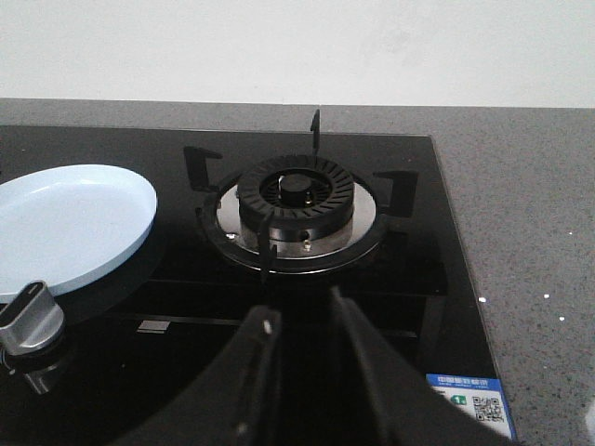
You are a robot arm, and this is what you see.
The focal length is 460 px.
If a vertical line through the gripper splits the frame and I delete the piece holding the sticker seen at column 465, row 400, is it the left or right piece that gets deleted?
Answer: Right
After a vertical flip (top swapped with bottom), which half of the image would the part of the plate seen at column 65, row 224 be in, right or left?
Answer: Left
